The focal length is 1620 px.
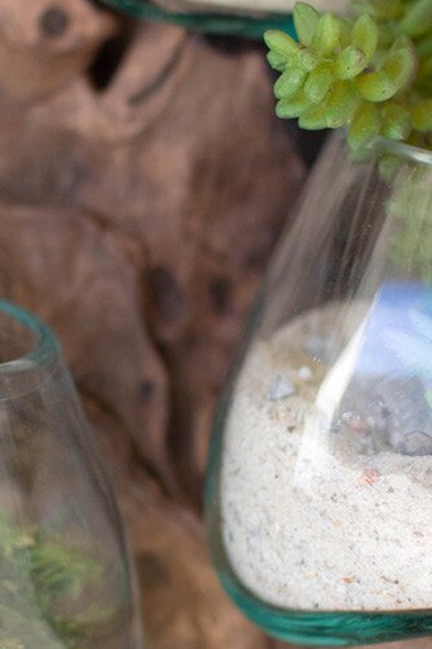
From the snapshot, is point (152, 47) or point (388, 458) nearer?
point (388, 458)

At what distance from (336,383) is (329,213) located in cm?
6

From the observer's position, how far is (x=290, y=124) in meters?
0.69

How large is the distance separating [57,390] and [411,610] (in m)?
0.13

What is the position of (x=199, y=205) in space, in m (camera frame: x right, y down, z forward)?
(-0.01, -0.05, 0.69)

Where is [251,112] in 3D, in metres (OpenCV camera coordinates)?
(0.01, -0.09, 0.68)

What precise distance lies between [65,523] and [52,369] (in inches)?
2.0

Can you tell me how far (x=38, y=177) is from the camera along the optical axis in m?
0.70

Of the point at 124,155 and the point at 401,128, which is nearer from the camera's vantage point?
the point at 401,128

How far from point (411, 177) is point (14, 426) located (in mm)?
143

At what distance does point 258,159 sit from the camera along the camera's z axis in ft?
2.27

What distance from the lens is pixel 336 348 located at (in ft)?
1.62

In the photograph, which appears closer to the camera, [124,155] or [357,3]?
[357,3]

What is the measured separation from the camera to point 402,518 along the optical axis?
471 millimetres

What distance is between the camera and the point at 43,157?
0.70 m

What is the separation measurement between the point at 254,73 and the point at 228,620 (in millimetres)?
229

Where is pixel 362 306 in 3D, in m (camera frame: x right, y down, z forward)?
(0.04, -0.01, 0.49)

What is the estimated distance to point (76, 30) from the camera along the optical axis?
68cm

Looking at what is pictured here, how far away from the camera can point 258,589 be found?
20.6 inches

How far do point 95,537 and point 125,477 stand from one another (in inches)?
6.1

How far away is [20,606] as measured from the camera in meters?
0.49
